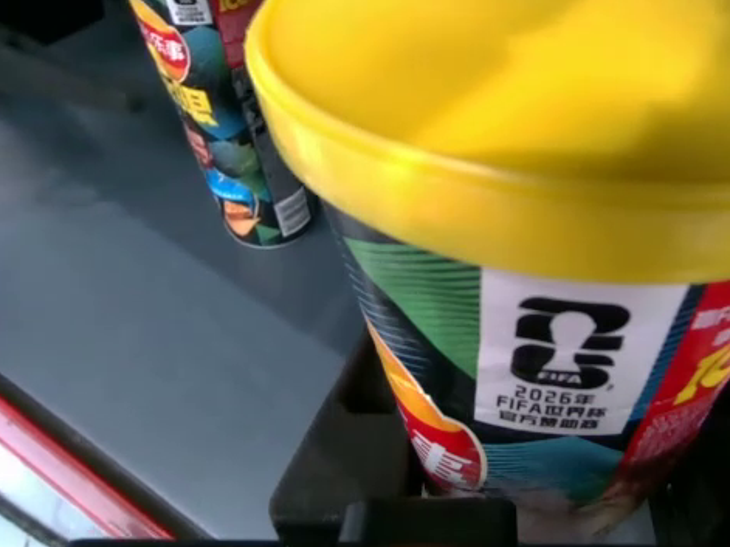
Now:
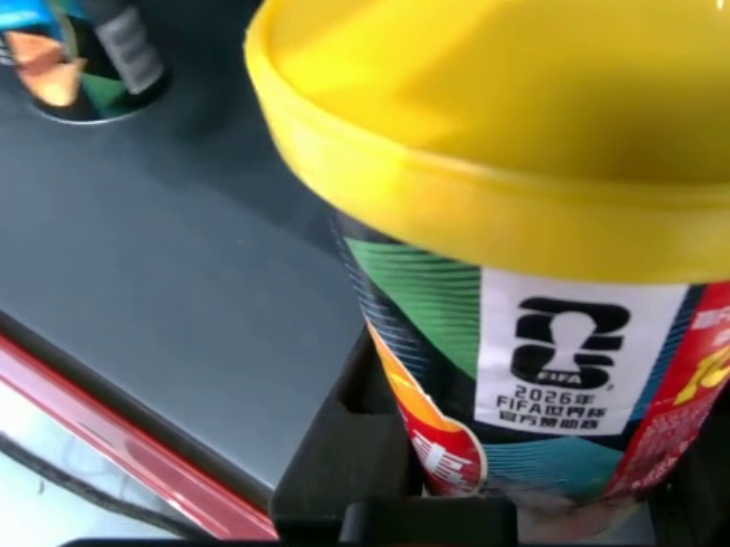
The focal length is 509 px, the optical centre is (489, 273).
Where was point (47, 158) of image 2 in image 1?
[94, 257]
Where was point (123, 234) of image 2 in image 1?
[159, 334]
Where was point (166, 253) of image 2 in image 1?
[198, 354]
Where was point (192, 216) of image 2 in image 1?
[223, 317]
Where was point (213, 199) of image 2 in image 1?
[243, 301]
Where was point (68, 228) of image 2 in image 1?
[110, 327]
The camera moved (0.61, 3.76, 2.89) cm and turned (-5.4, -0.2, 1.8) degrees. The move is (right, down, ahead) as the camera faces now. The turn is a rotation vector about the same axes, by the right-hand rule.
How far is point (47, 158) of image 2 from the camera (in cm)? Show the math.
Same point in image 1: (94, 257)
Lens distortion: small
Corrected for the turn = (94, 257) rotated by (5.4, 0.2, -1.8) degrees = (93, 221)
Disparity in y = 221 − 158 = 63 px
Pixels from centre = 221 − 273 = -52 px
Depth = (focal length × move down − pixels from centre × move ahead) / disparity = (509 × 3.76 − (-52) × 2.89) / 63 = (1913.84 − (-150.28)) / 63 = 2064.12 / 63 = 32.8 cm
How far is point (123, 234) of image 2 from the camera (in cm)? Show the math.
Same point in image 1: (159, 334)
Lens distortion: small
Corrected for the turn = (159, 334) rotated by (5.4, 0.2, -1.8) degrees = (165, 296)
Disparity in y = 296 − 234 = 62 px
Pixels from centre = 296 − 273 = 23 px
Depth = (focal length × move down − pixels from centre × move ahead) / disparity = (509 × 3.76 − 23 × 2.89) / 62 = (1913.84 − 66.47) / 62 = 1847.37 / 62 = 29.8 cm
